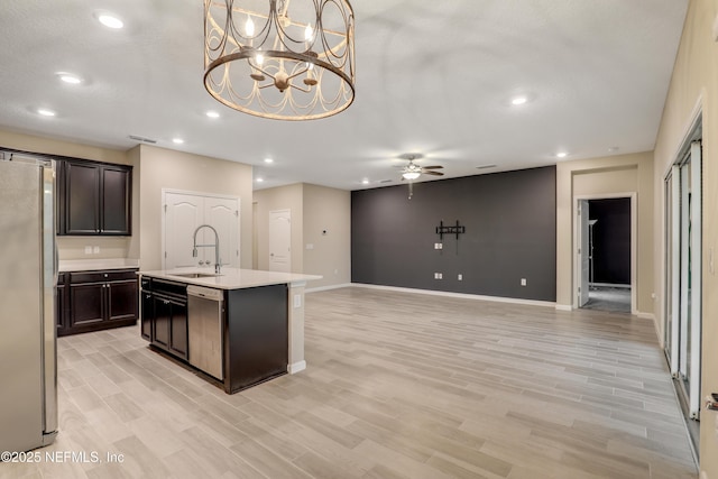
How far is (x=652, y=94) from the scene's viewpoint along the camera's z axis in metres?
3.54

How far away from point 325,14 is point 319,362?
3142 millimetres

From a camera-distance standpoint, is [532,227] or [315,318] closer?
[315,318]

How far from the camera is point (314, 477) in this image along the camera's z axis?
6.28 ft

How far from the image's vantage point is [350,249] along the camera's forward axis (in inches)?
397

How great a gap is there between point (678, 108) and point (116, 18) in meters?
4.30

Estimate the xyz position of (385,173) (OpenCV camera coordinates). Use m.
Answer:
(0.59, -1.47, 7.68)

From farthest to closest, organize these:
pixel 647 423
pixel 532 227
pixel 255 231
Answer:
pixel 255 231 → pixel 532 227 → pixel 647 423

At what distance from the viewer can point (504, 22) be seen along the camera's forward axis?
239 cm

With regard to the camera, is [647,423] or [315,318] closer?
[647,423]

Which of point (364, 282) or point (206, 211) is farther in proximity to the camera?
point (364, 282)

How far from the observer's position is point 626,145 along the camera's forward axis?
17.8 feet

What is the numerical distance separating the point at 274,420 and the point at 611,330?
4954 mm

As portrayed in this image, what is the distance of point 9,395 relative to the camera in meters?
2.10

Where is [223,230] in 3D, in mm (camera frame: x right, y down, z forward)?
(-2451, -163, 6270)

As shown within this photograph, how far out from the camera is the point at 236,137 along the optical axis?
5012 mm

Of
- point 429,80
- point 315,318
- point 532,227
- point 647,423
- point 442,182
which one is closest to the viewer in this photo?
point 647,423

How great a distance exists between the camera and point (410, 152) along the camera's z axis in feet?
19.5

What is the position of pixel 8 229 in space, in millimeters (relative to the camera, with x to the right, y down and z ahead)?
(-2139, -62, 2109)

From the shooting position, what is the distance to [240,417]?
255 cm

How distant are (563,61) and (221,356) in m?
3.84

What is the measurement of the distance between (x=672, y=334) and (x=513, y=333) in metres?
1.76

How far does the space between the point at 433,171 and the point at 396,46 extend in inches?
151
